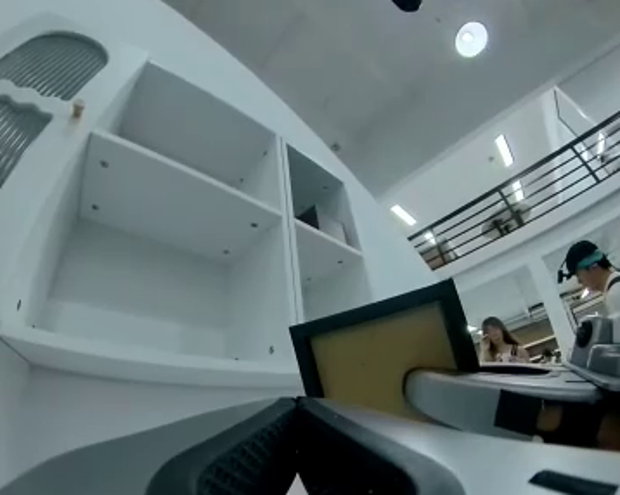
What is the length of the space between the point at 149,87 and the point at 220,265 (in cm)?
52.9

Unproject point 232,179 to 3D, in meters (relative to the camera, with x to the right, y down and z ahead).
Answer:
(-0.269, -0.244, 0.892)

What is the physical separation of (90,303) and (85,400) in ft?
0.637

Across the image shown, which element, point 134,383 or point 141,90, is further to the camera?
point 141,90

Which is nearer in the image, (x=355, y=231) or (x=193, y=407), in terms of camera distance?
(x=193, y=407)

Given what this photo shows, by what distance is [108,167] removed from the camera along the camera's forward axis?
1.319 feet

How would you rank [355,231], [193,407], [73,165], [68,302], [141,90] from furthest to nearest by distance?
[355,231]
[141,90]
[193,407]
[68,302]
[73,165]

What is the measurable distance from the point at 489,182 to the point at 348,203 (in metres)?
4.019

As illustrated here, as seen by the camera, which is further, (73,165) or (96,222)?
(96,222)

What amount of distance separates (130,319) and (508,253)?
13.720 feet

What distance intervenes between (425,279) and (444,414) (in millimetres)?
2264

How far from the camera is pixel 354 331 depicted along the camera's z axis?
0.170 m

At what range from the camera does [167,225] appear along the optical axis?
0.561m

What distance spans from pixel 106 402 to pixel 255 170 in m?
0.736

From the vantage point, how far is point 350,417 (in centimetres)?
8.1

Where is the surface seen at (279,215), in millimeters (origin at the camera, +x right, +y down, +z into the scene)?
(-68, -73, 591)

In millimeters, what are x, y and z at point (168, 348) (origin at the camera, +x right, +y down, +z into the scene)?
(-310, 219, 502)

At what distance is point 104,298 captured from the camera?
45.4 cm

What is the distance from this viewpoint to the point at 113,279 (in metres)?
0.485

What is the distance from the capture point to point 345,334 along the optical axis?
0.171 m

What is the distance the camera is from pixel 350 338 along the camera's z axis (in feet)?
0.556

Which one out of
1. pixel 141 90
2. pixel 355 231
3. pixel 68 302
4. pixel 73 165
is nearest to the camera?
pixel 73 165

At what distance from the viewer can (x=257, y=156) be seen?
32.84 inches
